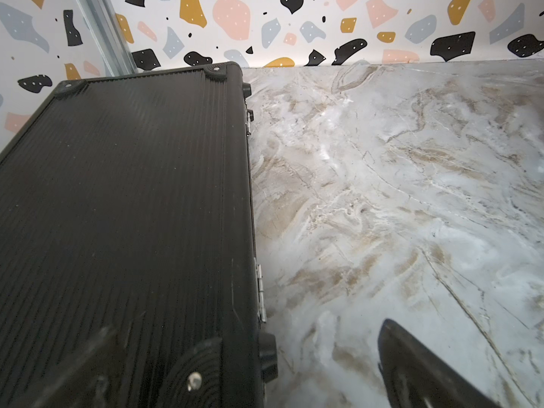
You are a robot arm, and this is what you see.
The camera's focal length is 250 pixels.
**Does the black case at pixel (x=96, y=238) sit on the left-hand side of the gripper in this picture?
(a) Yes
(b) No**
(a)

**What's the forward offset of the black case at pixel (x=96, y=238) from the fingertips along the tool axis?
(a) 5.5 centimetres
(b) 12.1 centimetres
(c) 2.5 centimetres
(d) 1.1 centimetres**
(a)

